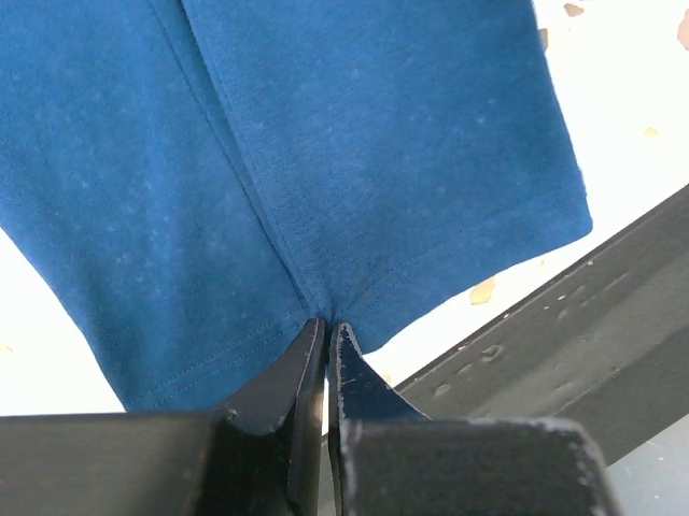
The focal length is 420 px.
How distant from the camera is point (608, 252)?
0.644ft

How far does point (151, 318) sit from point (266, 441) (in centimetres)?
14.6

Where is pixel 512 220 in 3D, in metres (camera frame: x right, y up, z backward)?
(0.069, 0.017, -0.178)

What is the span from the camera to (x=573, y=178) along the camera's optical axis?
0.177m

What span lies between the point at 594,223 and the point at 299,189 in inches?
5.37

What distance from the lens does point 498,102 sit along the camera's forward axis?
0.548 feet

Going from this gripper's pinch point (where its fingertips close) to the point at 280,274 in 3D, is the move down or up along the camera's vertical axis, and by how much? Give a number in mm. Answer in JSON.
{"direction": "up", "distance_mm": 19}

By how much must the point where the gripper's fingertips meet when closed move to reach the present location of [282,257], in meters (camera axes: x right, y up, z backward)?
(-0.020, 0.026, -0.022)

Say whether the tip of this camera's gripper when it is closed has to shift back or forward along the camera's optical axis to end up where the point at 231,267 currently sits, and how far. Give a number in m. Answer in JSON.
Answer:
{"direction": "forward", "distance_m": 0.022}

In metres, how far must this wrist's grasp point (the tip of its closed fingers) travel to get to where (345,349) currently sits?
0.037

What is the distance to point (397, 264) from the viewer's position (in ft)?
0.572

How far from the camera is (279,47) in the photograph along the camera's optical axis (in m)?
0.152

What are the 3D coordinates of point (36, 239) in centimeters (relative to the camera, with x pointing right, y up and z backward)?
(-11.8, 0.8, -15.6)

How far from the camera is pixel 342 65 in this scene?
15.6cm

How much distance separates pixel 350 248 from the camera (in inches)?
6.66

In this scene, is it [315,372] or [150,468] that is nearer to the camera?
[150,468]

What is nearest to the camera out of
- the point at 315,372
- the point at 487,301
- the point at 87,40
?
the point at 315,372

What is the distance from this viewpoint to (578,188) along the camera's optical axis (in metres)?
0.178

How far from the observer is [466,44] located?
0.160 meters

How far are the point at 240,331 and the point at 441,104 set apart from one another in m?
0.123

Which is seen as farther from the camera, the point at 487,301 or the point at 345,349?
the point at 487,301

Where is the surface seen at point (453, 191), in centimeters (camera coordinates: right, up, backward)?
(4.2, 2.9, -17.3)

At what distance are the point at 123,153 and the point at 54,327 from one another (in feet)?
0.256

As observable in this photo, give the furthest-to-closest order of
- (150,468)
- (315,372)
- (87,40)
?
1. (87,40)
2. (315,372)
3. (150,468)

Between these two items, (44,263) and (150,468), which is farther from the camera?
(44,263)

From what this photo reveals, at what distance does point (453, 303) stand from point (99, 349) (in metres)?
0.151

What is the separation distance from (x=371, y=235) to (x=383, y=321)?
3.7 centimetres
